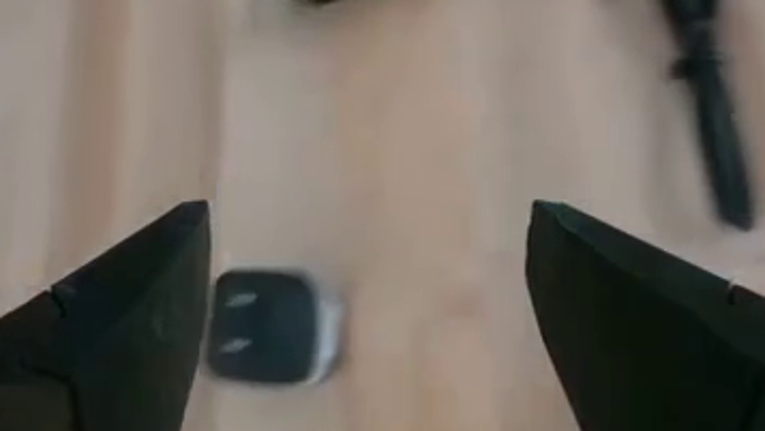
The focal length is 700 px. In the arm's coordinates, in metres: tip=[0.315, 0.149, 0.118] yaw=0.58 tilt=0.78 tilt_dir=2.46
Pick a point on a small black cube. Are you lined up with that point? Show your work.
Small black cube: at (273, 314)
Going straight down, the gripper lands at: (466, 317)
Error right in the image ~ -0.051 m
Error up in the image ~ -0.001 m
Image right, in the arm's axes = (cos(yaw), sin(yaw)) = (cos(0.58), sin(0.58)) = (0.836, 0.548)
Image up, in the arm's axes = (-sin(yaw), cos(yaw)) = (-0.548, 0.836)
Move = error right * image right + error up * image up = -0.051 * (0.836, 0.548) + (-0.001) * (-0.548, 0.836) = (-0.042, -0.029) m
Target = tip + move = (0.315, 0.149) + (-0.042, -0.029) = (0.273, 0.120) m
Length of the move = sqrt((-0.042)**2 + (-0.029)**2) = 0.051 m
Lined up (within 0.02 m)? 0.051 >= 0.02, so no
